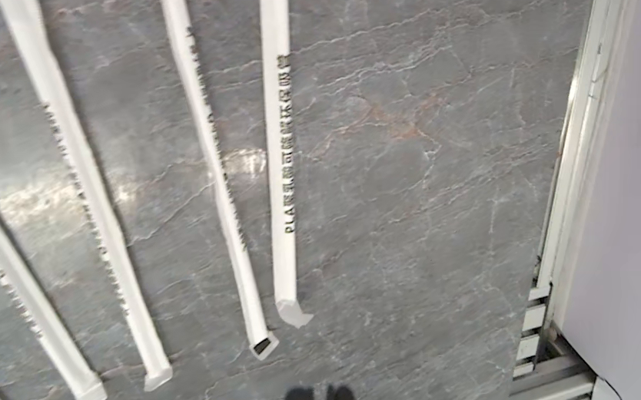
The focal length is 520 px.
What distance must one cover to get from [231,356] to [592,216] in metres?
0.28

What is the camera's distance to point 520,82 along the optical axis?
0.27m

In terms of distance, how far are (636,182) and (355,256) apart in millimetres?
202

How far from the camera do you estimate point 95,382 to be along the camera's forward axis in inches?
11.05

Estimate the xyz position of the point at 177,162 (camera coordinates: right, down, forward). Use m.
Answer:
(-0.065, -0.017, 0.234)

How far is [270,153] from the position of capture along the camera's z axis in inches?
9.54

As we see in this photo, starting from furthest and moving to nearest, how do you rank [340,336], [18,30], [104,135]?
1. [340,336]
2. [104,135]
3. [18,30]

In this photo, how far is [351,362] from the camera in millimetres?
336

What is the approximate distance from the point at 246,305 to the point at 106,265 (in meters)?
0.07

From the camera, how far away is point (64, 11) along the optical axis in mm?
187

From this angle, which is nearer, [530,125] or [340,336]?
[530,125]

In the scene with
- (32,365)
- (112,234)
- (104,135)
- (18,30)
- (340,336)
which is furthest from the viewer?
(340,336)

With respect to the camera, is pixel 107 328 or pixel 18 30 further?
pixel 107 328

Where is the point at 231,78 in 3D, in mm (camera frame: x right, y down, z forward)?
(-39, -50, 220)

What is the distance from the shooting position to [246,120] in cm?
23.2

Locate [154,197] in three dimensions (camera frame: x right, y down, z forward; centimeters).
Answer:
(-7.7, -0.2, 23.9)

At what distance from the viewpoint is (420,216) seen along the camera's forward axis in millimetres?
293

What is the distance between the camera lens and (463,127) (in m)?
0.27

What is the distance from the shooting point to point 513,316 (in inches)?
14.23

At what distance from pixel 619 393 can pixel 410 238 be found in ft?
0.81

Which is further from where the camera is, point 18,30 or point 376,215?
point 376,215

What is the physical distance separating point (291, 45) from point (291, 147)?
0.05 metres

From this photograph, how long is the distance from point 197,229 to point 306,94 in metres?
0.08
